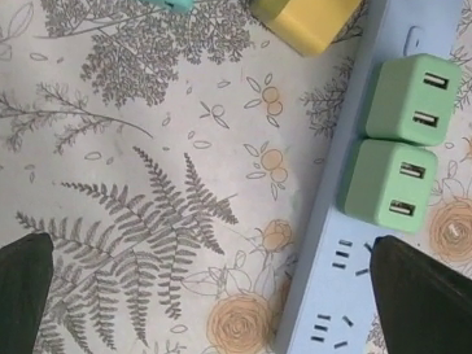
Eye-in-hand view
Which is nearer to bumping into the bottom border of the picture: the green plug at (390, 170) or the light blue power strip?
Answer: the green plug
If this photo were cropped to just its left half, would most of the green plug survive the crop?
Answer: no
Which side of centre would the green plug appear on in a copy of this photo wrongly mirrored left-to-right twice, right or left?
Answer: right
